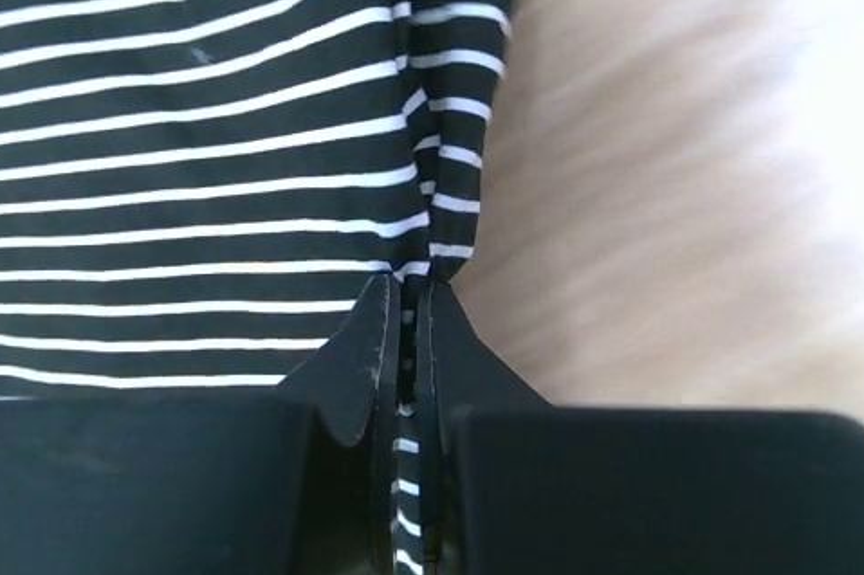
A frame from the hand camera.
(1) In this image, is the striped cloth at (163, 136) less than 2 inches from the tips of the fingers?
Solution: no
